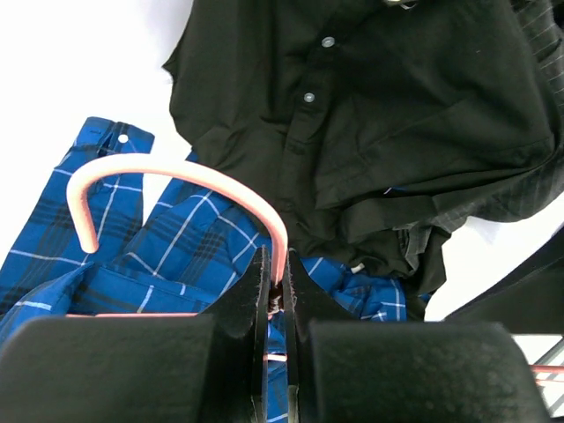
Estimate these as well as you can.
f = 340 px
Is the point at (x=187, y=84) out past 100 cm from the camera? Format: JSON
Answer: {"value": false}
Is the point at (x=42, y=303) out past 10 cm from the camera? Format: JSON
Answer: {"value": true}
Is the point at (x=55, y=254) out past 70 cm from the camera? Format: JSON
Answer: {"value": false}
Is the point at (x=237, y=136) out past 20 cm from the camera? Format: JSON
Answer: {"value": true}
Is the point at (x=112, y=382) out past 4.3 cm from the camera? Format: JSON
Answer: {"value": false}
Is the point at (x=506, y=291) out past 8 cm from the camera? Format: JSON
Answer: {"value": true}
